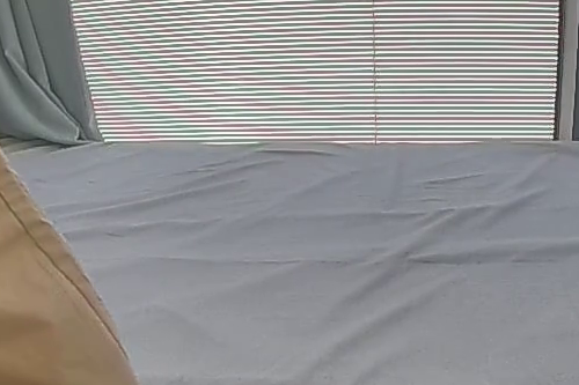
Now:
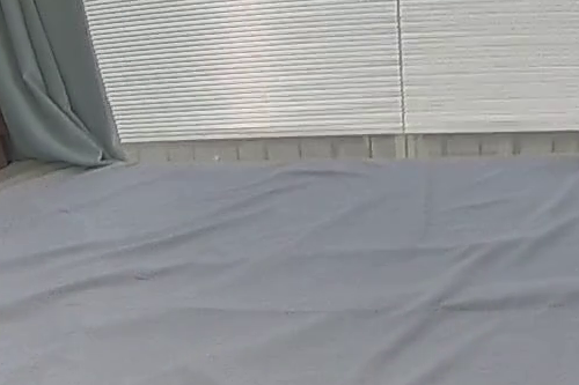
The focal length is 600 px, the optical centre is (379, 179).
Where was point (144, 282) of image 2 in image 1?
[118, 238]
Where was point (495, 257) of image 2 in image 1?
[461, 221]
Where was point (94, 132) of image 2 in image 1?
[73, 112]
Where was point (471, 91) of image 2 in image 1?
[442, 82]
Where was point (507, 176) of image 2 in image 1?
[475, 158]
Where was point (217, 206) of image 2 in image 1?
[191, 178]
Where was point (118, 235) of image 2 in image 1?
[93, 200]
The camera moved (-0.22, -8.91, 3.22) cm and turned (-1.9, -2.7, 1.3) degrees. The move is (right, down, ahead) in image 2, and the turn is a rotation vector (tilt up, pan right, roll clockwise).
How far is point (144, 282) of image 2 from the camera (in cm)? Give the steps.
Same point in image 1: (118, 238)
Lens distortion: too large to triangulate
Depth ≈ 88.2 cm
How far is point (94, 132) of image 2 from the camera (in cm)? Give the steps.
Same point in image 1: (73, 112)
Lens distortion: too large to triangulate
Depth ≈ 148.5 cm
